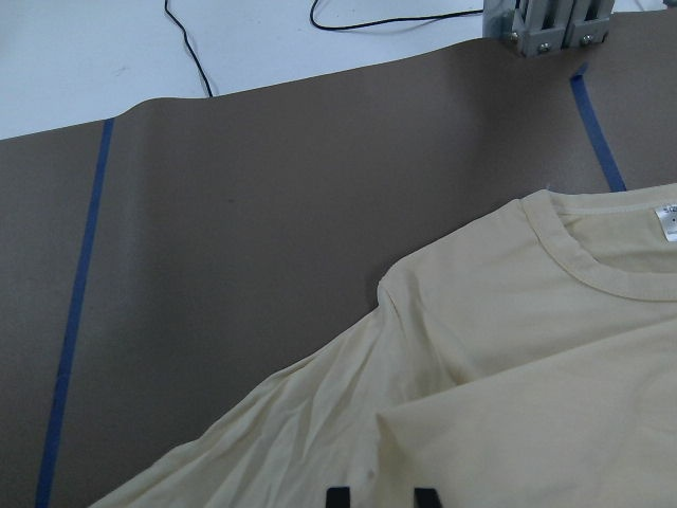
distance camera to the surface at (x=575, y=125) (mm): 363
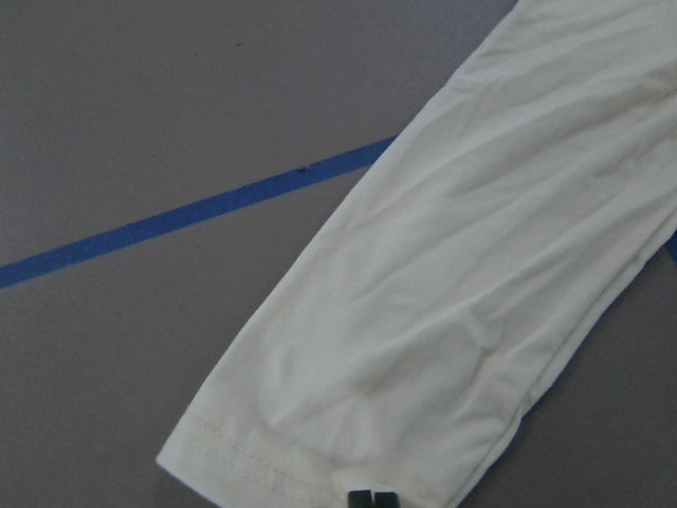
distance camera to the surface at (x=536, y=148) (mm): 217
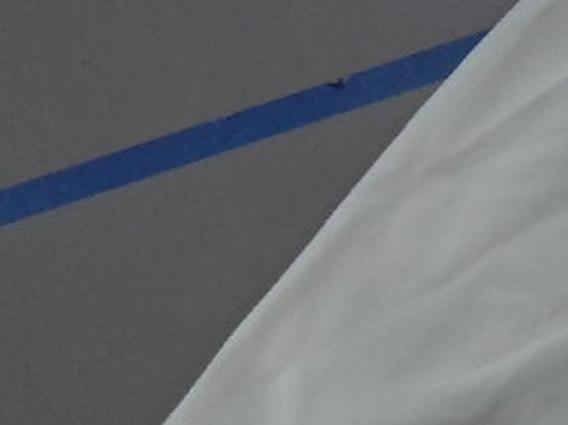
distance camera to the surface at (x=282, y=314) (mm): 190
